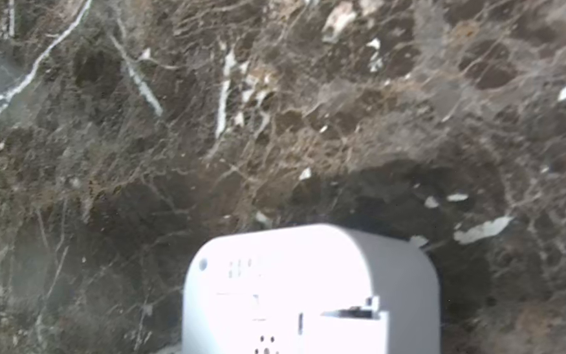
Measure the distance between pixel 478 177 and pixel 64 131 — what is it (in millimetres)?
307

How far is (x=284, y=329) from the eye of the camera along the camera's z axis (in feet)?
0.380

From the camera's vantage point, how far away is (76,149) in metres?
0.339

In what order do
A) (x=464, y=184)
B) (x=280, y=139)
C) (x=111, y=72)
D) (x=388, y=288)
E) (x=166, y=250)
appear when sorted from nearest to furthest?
(x=388, y=288), (x=464, y=184), (x=280, y=139), (x=166, y=250), (x=111, y=72)

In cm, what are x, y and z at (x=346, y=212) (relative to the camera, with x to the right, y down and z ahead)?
(2.5, 1.3, 16.8)

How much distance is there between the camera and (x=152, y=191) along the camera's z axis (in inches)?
10.39

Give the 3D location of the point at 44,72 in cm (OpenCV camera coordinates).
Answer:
(-17.5, -6.7, 39.7)

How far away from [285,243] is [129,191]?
0.598 ft

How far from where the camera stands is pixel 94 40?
0.346 m

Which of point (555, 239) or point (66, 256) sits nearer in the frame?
point (555, 239)

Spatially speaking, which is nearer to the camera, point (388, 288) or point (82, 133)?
point (388, 288)

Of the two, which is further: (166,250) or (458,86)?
(166,250)

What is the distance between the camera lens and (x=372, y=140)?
0.167 metres

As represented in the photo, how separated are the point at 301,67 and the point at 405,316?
124 millimetres

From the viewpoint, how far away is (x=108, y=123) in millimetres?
312

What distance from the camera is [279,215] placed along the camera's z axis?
0.193 m

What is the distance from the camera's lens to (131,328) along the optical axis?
0.835 ft

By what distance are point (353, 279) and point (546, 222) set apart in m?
0.062

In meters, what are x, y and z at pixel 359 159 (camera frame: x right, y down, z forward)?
(0.030, -0.006, 0.169)

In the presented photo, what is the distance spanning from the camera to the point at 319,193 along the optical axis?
0.179 metres

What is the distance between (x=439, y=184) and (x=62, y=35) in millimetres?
331

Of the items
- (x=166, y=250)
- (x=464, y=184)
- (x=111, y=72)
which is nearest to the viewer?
(x=464, y=184)
